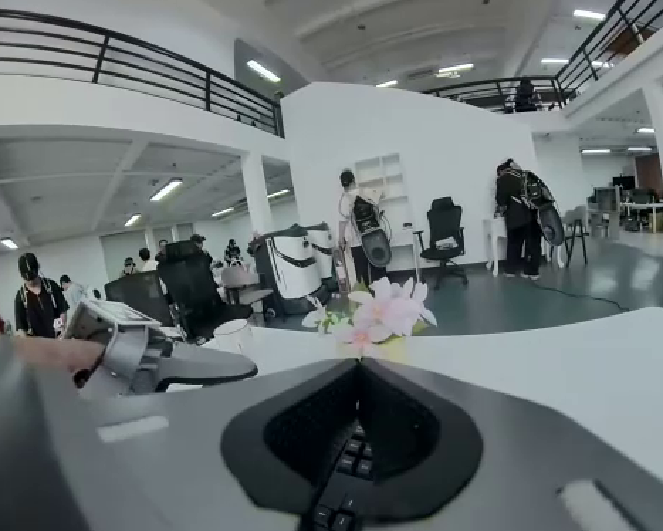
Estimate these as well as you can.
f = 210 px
How far away from the viewer does the surface at (338, 195) sit, in metres? No need to be exact. -> 3.1
Out of the surface at (467, 342) and the surface at (205, 98), which one is the farther away? -> surface at (205, 98)
Is it the case that the surface at (521, 132) is closer to the camera than the surface at (232, 334)? True or false? -> false
How far is the surface at (554, 219) from me, looking through this camera, in metres? No need to be exact. -> 1.5
Checking: how far is the surface at (453, 149) from the surface at (554, 219), in metres? No need to be exact. -> 1.5
What's the depth of the surface at (453, 149) in this frame, in metres? No need to be exact. -> 2.3
Report the point-to-point distance between the surface at (205, 98) and the surface at (521, 132). [metres] No need to be exact. -> 4.2
The surface at (232, 334) to the surface at (467, 342), how far, in metres? No need to be exact. -> 0.5
